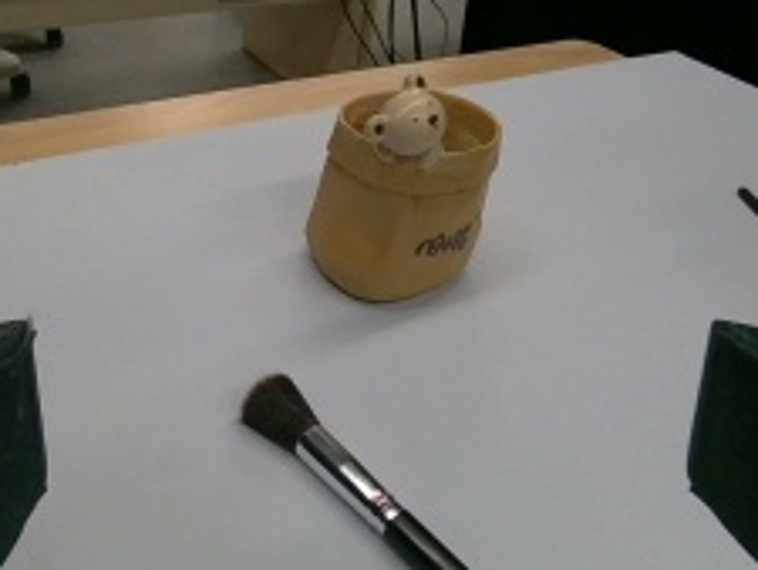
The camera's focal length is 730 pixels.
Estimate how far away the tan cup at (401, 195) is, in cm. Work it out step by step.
Actual size ≈ 7.5 cm
Edges: (324, 175), (480, 217)
Apparent size = √((480 − 324)² + (217 − 175)²) = 162 px
Depth = focal length × actual size ÷ apparent size = 730 × 7.5 ÷ 162 = 33.8 cm
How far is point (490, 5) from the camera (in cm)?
153.8
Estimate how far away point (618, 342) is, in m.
0.343
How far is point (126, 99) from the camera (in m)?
1.914
